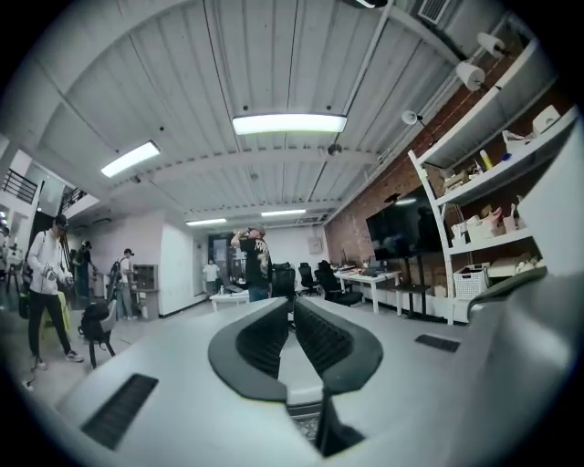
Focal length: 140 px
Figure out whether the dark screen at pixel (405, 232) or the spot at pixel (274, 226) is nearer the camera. the dark screen at pixel (405, 232)
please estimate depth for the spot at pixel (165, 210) 282 centimeters
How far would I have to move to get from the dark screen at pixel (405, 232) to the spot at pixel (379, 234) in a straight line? 47 centimeters
